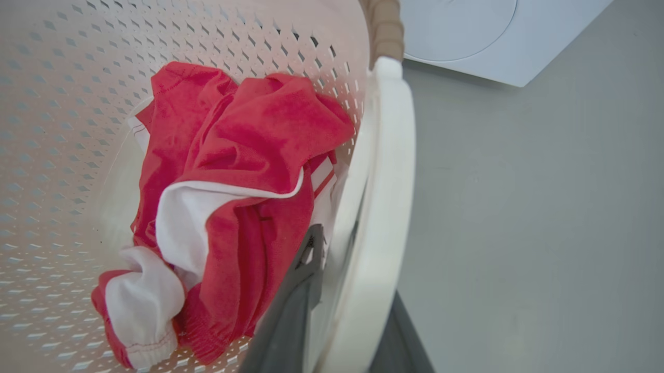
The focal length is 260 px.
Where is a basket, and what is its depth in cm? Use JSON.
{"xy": [86, 49], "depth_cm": 18.5}
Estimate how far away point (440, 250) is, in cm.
20.5
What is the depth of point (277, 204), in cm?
13.7
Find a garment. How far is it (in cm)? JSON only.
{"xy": [238, 174], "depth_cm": 12.5}
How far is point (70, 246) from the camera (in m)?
0.211
